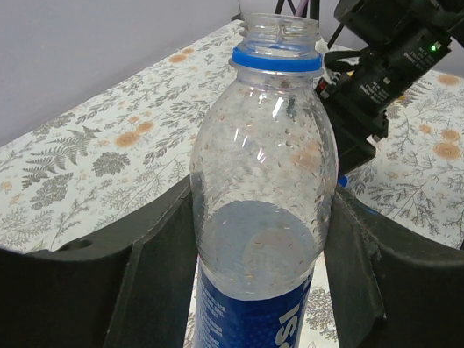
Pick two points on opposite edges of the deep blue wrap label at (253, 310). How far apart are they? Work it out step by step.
Physical size ≈ 4.2 cm
Endpoints: (197, 307), (303, 313)
Size in pixels = sqrt((303 - 197)^2 + (313 - 307)^2) = 106 px
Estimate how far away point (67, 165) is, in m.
0.56
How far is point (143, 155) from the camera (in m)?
0.57
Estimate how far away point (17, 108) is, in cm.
62.1
